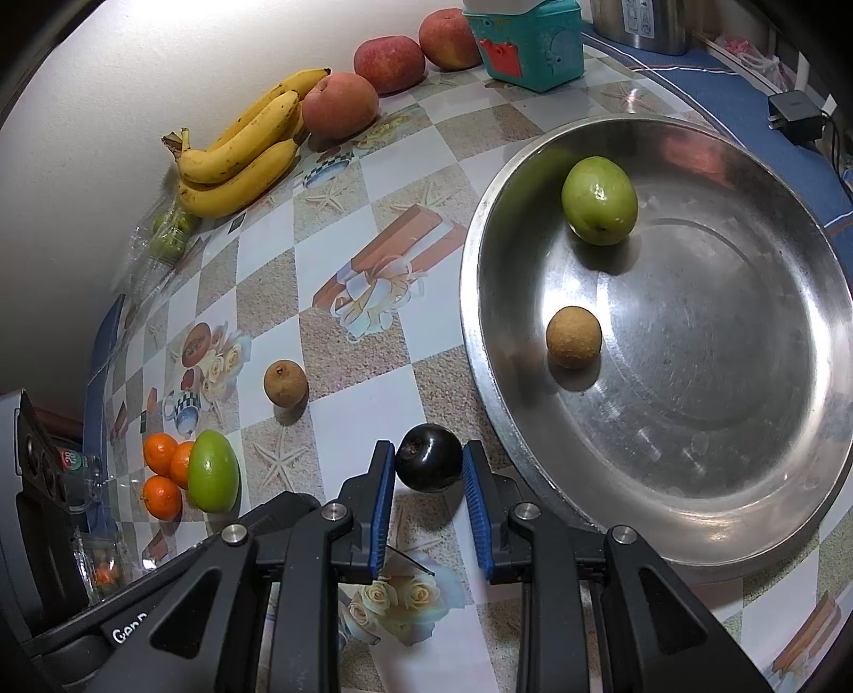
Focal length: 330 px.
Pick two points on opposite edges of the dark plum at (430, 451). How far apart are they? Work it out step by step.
True size ≈ 2.7 cm
Edges: (423, 492), (435, 424)
Apparent size = √((435 − 423)² + (492 − 424)²) = 69 px
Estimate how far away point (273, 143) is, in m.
0.24
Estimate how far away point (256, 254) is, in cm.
23.5
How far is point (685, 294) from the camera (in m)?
0.12
